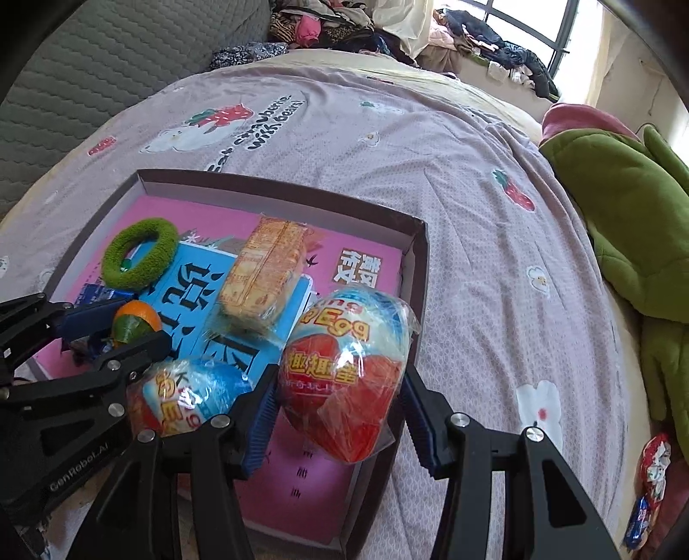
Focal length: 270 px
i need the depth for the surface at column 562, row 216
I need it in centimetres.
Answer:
26.0 cm
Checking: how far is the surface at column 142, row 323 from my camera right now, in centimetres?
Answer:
11.9 cm
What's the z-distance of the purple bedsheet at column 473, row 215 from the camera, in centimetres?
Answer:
24.1 cm
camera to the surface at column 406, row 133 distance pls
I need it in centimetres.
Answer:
31.3 cm
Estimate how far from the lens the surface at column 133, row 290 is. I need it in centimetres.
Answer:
14.9 cm
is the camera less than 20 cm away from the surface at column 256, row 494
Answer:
yes
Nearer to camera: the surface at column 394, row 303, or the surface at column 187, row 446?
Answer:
the surface at column 187, row 446
